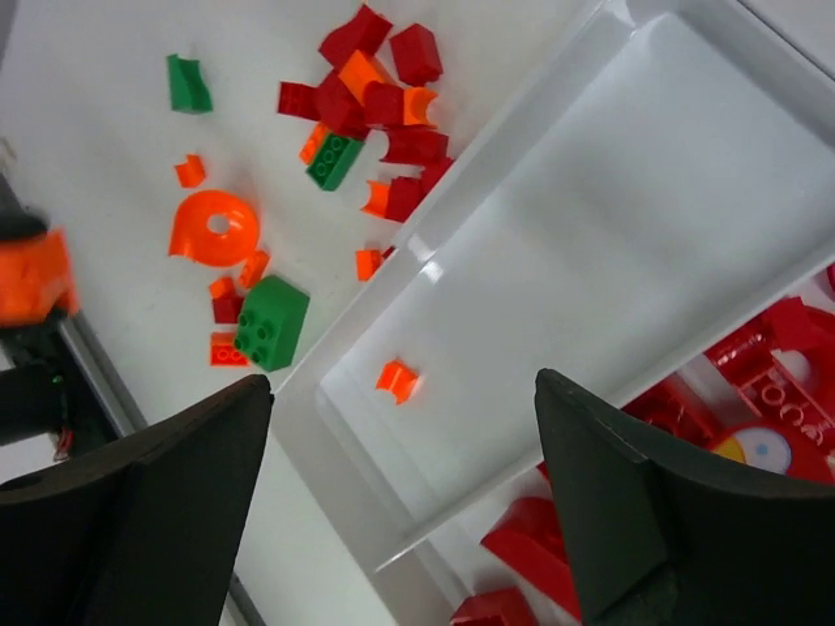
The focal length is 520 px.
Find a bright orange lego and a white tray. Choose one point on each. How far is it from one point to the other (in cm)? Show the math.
Bright orange lego: pixel (398, 378), depth ≈ 26.2 cm
White tray: pixel (645, 198), depth ≈ 19.6 cm
Gap in the image plane ≈ 12.3 cm
Depth gap = 26.2 − 19.6 = 6.6 cm
Straight-line distance = √(gap in the image plane² + depth gap²) = √(12.3² + 6.6²) = 14.0 cm
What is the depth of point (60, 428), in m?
0.45
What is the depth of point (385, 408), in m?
0.28
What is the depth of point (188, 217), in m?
0.30
